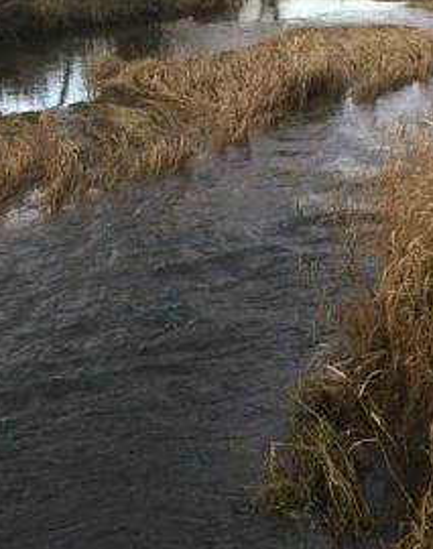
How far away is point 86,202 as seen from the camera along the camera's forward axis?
7.88 m

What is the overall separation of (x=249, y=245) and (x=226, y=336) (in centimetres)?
145

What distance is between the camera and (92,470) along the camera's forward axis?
4.43 metres

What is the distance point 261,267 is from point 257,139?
3373 mm

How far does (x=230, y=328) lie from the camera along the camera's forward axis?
5615 mm

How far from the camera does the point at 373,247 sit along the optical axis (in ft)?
20.1

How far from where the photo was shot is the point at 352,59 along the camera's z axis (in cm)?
1178

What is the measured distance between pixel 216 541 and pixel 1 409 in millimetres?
1570

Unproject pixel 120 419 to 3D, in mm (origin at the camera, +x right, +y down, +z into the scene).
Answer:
(-512, 763, 4778)

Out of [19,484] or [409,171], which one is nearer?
[19,484]

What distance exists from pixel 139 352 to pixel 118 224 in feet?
7.10

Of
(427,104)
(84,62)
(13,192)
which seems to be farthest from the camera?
(84,62)

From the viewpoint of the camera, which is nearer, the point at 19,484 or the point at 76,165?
the point at 19,484

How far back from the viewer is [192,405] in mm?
4872

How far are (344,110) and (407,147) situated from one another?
9.32ft

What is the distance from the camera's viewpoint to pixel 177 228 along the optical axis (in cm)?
724

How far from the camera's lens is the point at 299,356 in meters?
5.23

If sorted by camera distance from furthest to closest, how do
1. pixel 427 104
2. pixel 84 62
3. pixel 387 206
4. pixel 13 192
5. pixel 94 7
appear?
pixel 94 7 → pixel 84 62 → pixel 427 104 → pixel 13 192 → pixel 387 206

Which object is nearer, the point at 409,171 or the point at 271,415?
the point at 271,415

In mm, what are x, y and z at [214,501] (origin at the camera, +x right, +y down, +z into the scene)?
(-10, 1029, 4179)

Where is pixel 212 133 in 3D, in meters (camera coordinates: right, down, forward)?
(-0.04, -1.57, 9.47)

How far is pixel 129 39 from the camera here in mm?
15796

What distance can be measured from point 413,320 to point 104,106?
6.50 m
